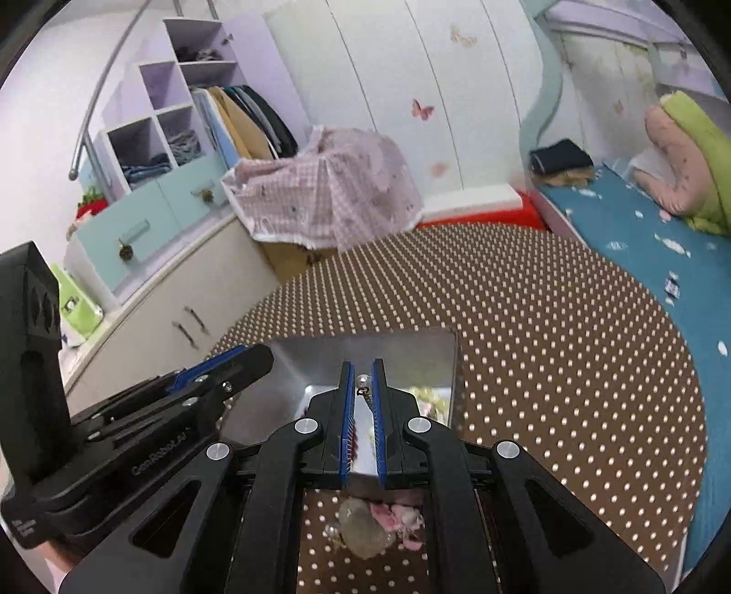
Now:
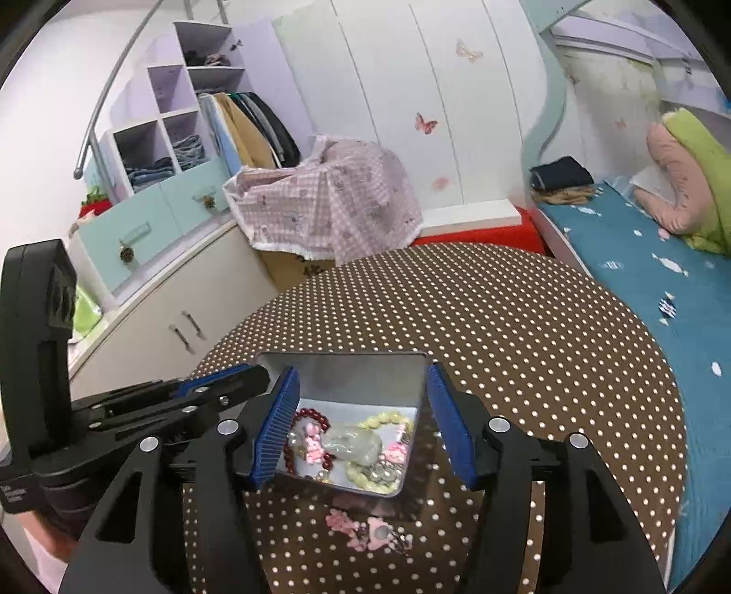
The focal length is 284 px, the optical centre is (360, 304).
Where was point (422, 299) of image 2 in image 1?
[434, 280]
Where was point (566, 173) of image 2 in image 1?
[565, 156]
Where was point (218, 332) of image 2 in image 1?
[223, 326]
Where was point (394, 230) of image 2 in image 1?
[395, 216]
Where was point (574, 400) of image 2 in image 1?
[595, 375]
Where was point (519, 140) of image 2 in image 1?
[517, 124]
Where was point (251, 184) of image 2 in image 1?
[249, 176]
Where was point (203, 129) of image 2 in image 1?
[198, 123]
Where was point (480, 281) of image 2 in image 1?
[490, 261]
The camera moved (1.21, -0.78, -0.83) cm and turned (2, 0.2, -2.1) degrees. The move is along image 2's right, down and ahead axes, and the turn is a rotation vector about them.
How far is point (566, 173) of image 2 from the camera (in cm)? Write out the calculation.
Same point in image 1: (565, 156)
Lens distortion: too large to triangulate
Depth by eye: about 99.5 cm
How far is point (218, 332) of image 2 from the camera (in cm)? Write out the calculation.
Same point in image 1: (223, 326)
Lens distortion: too large to triangulate
Depth by eye: about 93.7 cm
